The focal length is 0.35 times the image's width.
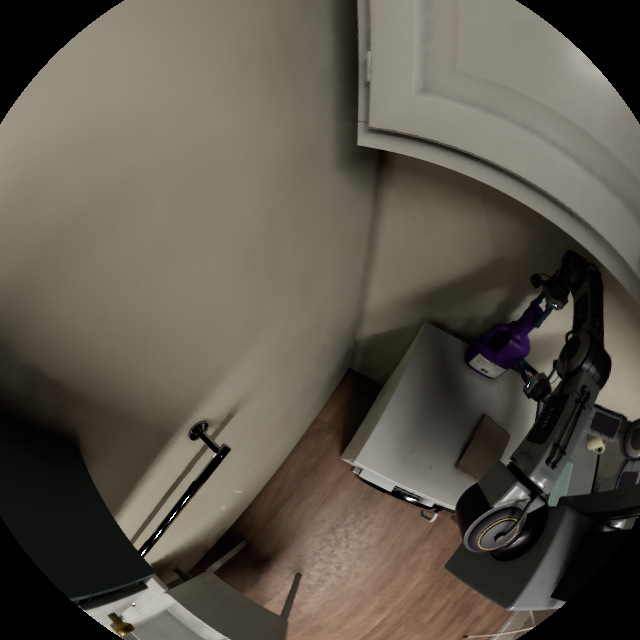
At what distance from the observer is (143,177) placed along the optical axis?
120 mm

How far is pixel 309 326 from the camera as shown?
1.931 feet

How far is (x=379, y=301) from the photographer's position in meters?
0.910

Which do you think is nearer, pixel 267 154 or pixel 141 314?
pixel 141 314

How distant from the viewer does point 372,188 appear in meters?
0.523

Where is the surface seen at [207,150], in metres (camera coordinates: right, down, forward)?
(-0.108, -0.163, 0.155)

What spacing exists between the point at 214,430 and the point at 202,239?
0.376 metres

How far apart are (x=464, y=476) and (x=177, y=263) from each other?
2.712 ft

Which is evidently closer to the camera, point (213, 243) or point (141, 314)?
point (141, 314)

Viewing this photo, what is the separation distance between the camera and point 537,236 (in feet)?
1.142

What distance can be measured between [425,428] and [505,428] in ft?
1.064

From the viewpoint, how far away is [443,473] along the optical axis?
0.482 metres

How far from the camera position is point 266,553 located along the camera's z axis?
2.768 feet

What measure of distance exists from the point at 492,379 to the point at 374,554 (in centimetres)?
128.3

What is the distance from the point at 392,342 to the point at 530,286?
2.293ft

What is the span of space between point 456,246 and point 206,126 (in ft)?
2.082

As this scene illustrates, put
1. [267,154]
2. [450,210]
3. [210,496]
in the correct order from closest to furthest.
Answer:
[267,154] < [450,210] < [210,496]

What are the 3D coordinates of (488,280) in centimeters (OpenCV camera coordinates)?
(50.1, -11.7, 53.6)

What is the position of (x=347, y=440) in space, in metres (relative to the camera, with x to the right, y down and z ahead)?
(0.176, 0.770, 1.298)

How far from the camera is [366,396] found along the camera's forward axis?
1462 mm

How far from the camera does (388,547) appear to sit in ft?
2.775

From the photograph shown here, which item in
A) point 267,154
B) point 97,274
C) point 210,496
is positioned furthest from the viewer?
point 210,496
